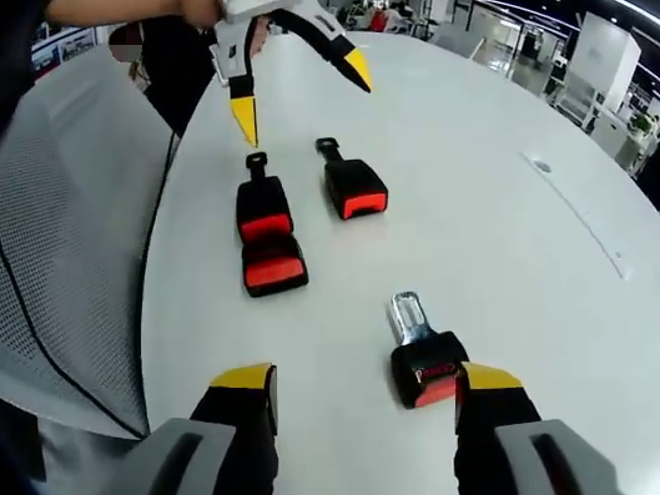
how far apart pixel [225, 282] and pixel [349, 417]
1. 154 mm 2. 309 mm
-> 1
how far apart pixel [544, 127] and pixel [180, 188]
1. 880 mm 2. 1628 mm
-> 1
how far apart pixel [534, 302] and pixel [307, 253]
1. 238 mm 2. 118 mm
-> 1
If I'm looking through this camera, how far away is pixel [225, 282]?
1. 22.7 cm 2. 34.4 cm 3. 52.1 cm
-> 1
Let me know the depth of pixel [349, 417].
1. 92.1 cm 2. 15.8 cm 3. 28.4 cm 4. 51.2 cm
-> 2
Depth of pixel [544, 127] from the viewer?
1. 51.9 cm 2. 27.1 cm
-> 1
